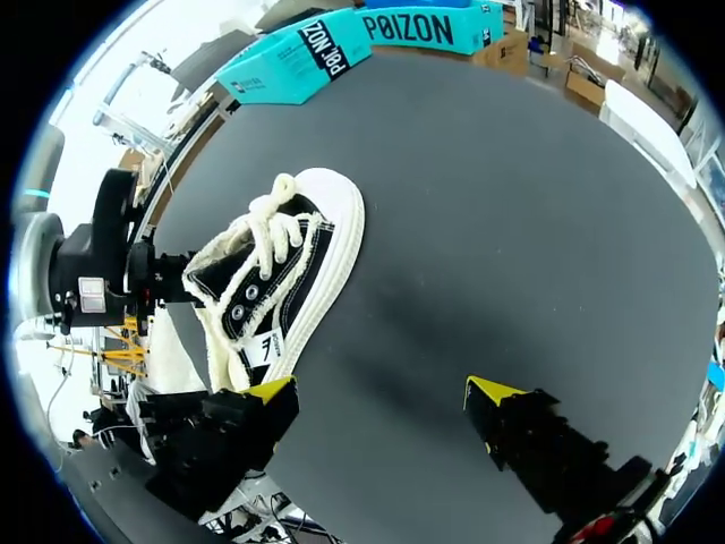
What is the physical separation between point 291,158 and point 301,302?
0.236 metres

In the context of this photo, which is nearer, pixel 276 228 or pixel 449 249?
pixel 276 228

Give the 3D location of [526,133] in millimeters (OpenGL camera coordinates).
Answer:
(185, 193, -205)

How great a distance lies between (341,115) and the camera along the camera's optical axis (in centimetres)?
29.2

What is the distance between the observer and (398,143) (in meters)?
0.248

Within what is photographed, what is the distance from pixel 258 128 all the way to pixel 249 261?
0.402 meters

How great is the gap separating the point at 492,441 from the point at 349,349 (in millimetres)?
160

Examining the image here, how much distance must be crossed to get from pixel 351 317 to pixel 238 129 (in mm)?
536

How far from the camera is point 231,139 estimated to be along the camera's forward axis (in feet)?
1.289

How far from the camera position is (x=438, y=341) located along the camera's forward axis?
0.191 meters

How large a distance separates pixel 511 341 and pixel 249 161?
1.512ft

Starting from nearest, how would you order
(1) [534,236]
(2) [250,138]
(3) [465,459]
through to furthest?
1. (3) [465,459]
2. (1) [534,236]
3. (2) [250,138]

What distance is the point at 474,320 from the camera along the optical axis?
18.7 cm

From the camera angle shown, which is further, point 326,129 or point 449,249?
point 326,129

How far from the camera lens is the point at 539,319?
169mm

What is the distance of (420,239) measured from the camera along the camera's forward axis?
215mm

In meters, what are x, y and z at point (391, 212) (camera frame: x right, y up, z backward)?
(0.014, 0.076, -0.229)

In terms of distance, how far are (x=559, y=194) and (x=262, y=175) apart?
1.309ft

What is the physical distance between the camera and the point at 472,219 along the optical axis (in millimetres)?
204

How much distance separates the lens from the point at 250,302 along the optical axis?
159mm

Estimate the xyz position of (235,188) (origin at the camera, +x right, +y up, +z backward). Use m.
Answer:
(-0.242, 0.170, -0.326)

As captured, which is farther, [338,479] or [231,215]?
[231,215]

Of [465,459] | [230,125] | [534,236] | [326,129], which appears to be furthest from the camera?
[230,125]
